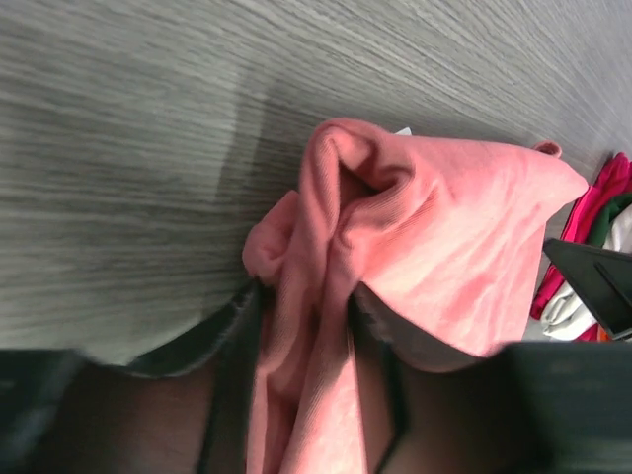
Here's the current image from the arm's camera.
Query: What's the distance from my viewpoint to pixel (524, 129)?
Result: 0.268 m
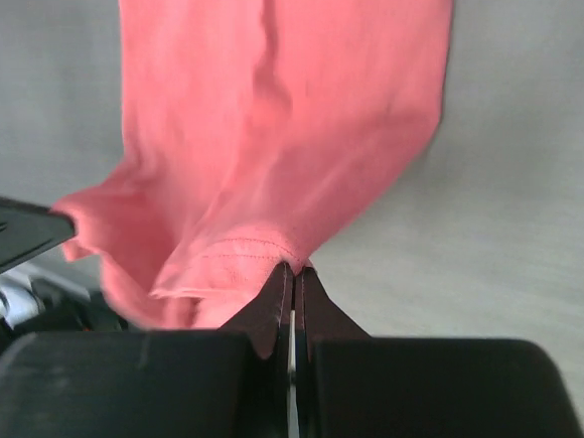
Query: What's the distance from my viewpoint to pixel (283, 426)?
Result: 0.069 m
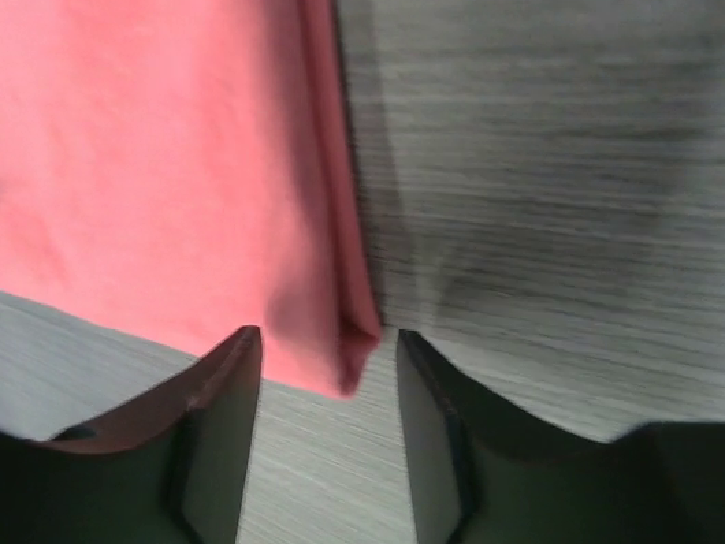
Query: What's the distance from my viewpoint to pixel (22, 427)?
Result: 0.468 m
